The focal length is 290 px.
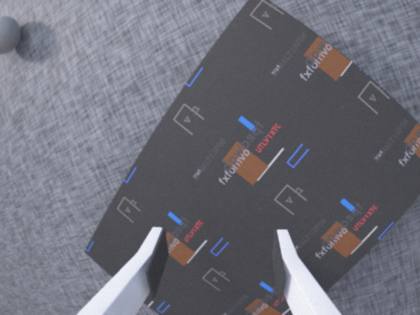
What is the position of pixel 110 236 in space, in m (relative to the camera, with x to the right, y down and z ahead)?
(-0.077, 0.059, 0.203)

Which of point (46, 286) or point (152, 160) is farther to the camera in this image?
point (46, 286)

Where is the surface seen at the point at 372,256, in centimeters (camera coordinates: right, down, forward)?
(13.2, 8.3, 20.0)

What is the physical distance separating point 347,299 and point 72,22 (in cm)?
36.2

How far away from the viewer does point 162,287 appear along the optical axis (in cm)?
20.0

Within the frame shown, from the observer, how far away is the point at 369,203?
15.1 centimetres

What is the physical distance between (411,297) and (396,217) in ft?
0.413

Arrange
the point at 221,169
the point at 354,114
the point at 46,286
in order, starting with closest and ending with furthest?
the point at 354,114 < the point at 221,169 < the point at 46,286

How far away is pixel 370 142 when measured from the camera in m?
0.145

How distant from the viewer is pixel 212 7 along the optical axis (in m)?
0.199

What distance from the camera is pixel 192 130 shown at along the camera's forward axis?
171mm

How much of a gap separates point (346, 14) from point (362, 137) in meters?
0.100

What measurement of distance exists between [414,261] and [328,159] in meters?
0.144

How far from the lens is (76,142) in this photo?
25.2 cm

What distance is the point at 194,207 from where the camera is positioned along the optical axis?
18.0 cm

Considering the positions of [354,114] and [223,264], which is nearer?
[354,114]

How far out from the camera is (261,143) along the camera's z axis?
0.162 metres
